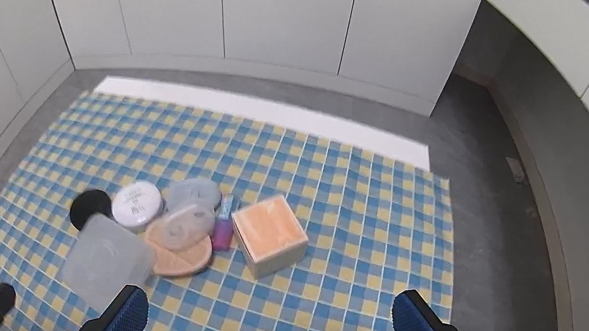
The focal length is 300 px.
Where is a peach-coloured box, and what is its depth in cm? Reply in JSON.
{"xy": [272, 239], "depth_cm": 24.5}
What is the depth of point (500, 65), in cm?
121.1
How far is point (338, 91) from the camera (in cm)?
115.7
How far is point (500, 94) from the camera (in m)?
1.24
